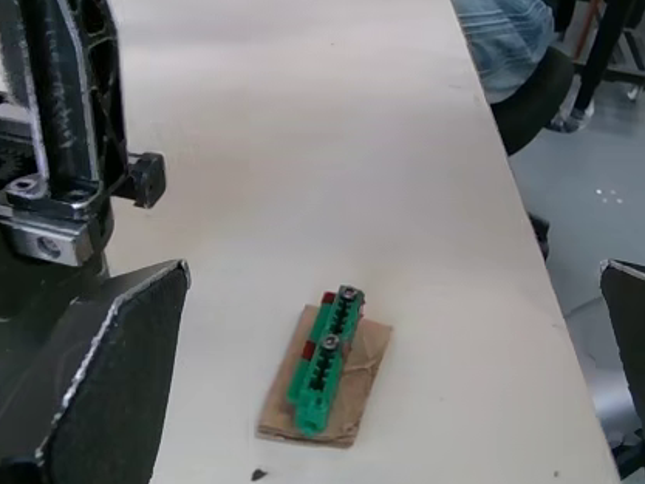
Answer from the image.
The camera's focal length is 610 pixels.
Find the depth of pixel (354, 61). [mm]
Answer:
377 mm.
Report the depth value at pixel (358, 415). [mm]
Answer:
178 mm.
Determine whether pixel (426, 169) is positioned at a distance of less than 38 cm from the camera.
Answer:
Yes.
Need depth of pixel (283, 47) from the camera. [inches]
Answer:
15.1 in.
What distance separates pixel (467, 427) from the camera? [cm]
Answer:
18.0 cm.
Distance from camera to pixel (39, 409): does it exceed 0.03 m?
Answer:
Yes.
